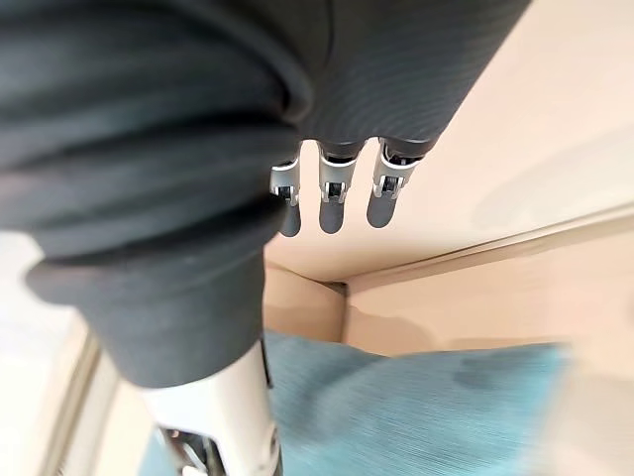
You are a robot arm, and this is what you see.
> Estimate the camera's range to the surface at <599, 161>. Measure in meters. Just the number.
0.179
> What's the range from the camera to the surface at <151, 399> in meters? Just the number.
0.068
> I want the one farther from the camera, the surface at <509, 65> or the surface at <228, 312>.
surface at <509, 65>
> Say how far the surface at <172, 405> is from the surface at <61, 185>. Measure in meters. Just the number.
0.051
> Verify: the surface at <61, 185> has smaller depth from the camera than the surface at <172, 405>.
yes
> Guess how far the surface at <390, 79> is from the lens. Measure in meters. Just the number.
0.066
